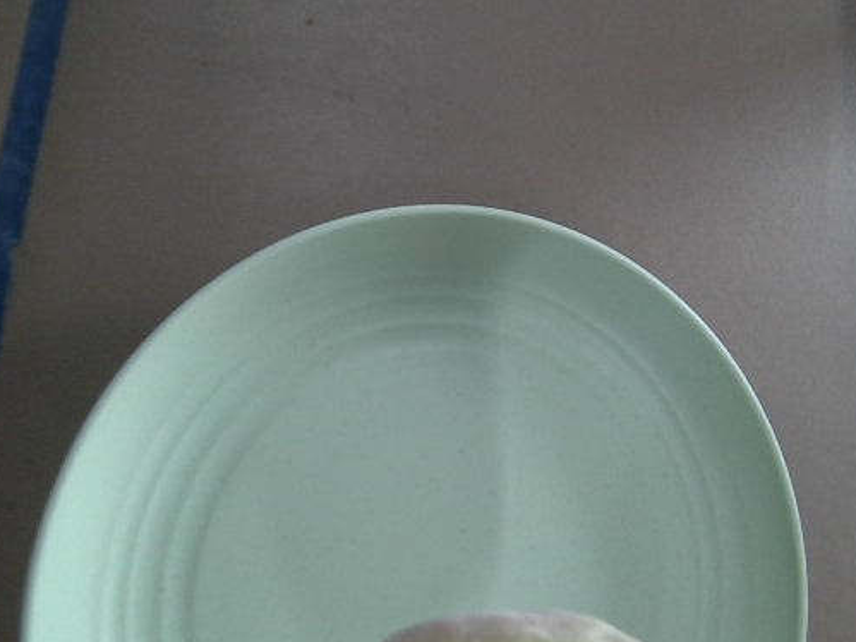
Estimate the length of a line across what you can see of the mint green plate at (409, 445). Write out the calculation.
Physical size ≈ 22.1 cm
Edges: (55, 487), (791, 487)
Apparent size = 791 − 55 = 736 px
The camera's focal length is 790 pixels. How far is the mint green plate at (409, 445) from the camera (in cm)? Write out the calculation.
Depth = focal length × physical size / apparent size = 790 × 22.1 / 736 = 23.7 cm
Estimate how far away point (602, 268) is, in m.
0.255
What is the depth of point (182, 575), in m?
0.220
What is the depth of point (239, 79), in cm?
25.2
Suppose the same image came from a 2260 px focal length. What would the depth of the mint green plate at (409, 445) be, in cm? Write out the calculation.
Depth = focal length × physical size / apparent size = 2260 × 22.1 / 736 = 67.9 cm
